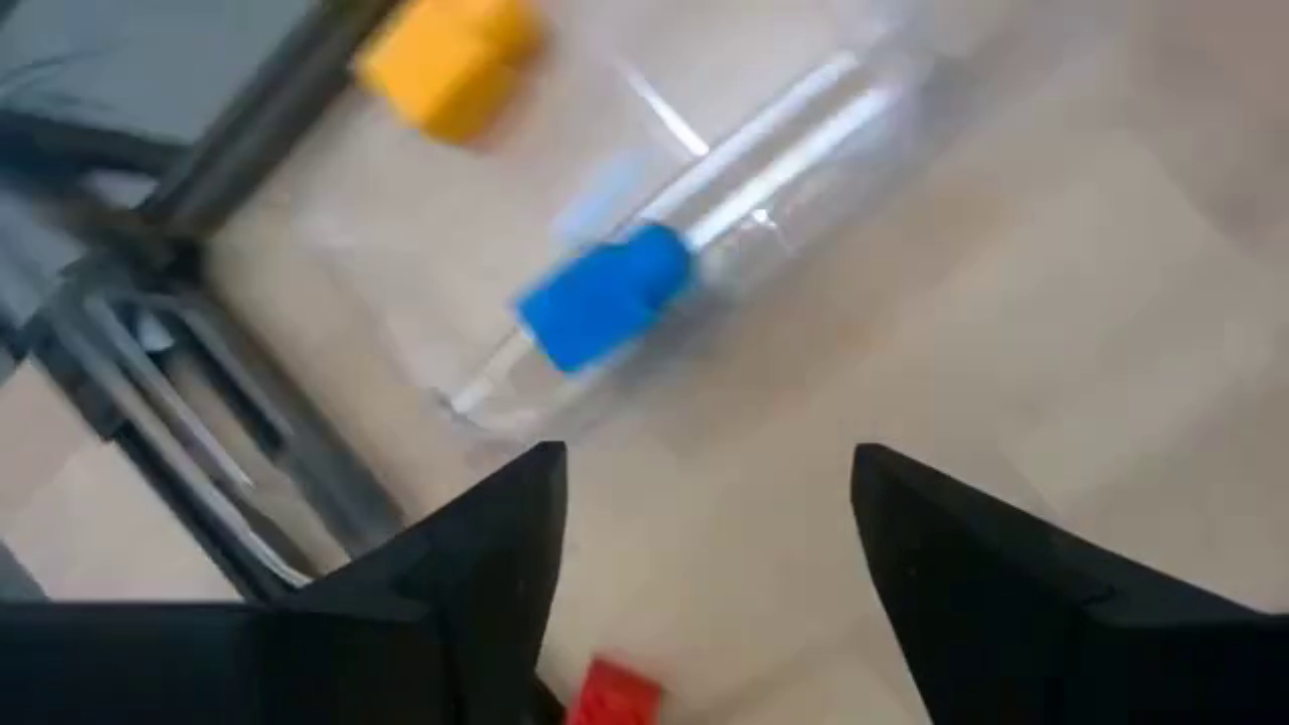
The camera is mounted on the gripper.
Which of the blue block at (x=601, y=299) or the yellow block at (x=448, y=57) would a wiper moving upward from the image's bottom border reach sooner?
Answer:
The blue block.
If this photo were mirrored left to right, would the yellow block at (x=448, y=57) end up on the left half?
Answer:
No.
Turn the image a quarter turn anticlockwise: which of the blue block at (x=601, y=299) or the yellow block at (x=448, y=57) is then nearer the right-hand edge?
Answer:
The blue block.
